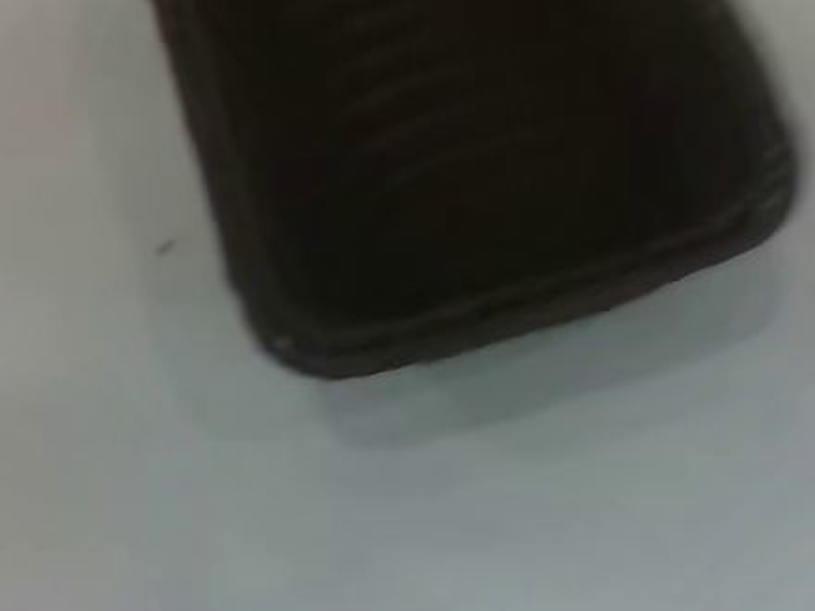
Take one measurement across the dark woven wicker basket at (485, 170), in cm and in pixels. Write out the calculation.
True size ≈ 18.2 cm
Edge pixels: (209, 195), (751, 40)
Size in the image = √((751 − 209)² + (195 − 40)²) = 564 px
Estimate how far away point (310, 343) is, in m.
0.366
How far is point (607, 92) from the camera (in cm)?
47.0
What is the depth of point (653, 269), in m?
0.356
